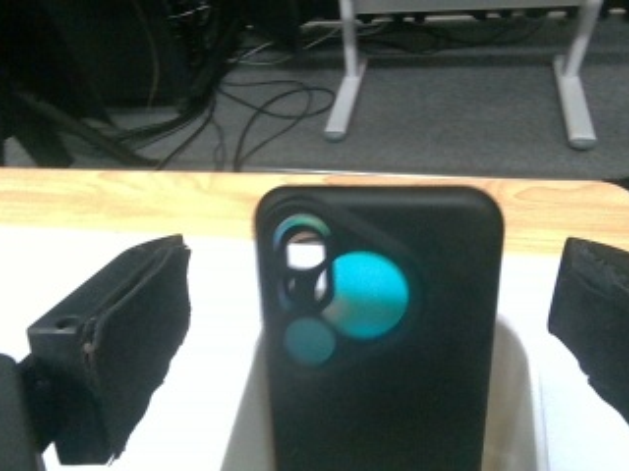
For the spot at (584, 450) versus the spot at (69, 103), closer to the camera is the spot at (584, 450).
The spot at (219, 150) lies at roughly 1.49 m from the camera.
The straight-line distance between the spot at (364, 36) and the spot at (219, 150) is 0.89 m.
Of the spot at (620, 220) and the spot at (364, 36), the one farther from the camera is the spot at (364, 36).
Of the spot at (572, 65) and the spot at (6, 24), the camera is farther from the spot at (572, 65).
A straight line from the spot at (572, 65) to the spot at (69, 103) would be 1.65 m long.
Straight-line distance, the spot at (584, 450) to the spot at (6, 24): 1.55 m.
